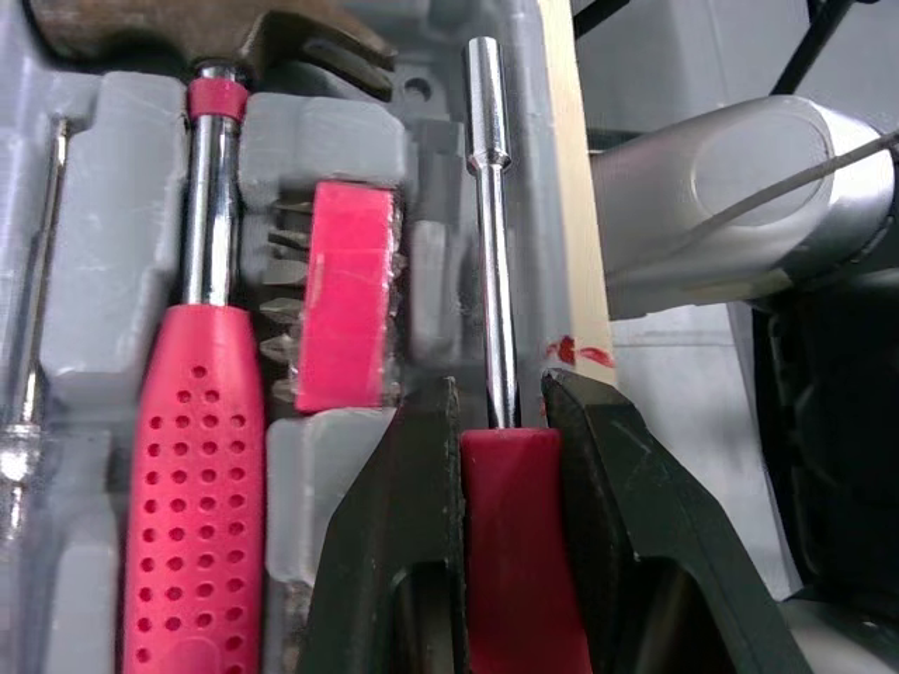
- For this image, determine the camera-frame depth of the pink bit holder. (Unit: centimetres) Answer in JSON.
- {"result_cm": 10.7}
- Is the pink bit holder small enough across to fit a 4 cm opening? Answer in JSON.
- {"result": true}
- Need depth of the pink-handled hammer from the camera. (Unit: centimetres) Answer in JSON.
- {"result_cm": 9.8}
